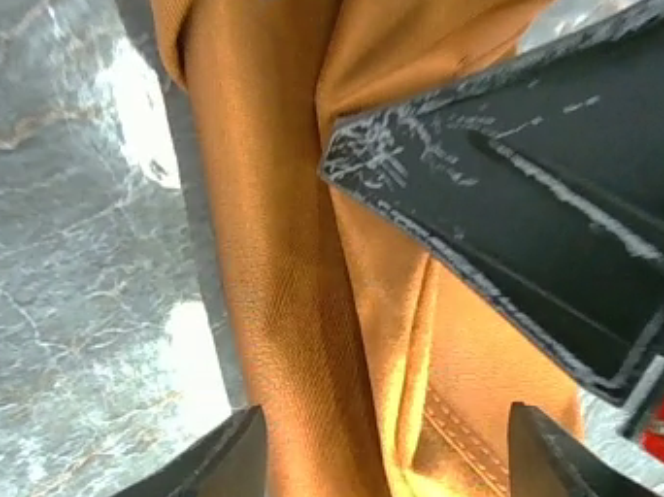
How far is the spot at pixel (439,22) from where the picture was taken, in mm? I'd say 163 millimeters.
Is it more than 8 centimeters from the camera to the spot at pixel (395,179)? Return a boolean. true
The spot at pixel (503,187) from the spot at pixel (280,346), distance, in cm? 6.5 centimeters
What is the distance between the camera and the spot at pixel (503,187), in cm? It's about 13.9 centimeters away.
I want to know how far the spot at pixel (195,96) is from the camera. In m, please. 0.157 meters, roughly.
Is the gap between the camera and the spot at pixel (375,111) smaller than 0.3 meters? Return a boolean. true
